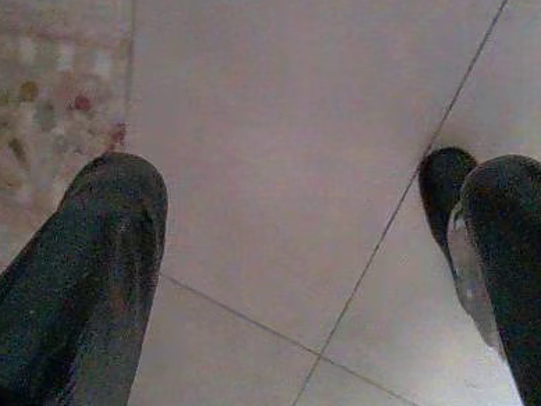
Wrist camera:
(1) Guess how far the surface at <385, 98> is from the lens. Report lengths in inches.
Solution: 23.3 inches
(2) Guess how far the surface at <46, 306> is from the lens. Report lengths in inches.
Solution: 2.5 inches
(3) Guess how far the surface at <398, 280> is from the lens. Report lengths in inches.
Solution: 25.0 inches
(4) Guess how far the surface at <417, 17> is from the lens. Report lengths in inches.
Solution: 22.2 inches
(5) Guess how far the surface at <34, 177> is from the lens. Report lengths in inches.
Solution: 27.5 inches
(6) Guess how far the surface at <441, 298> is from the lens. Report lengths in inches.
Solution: 24.8 inches
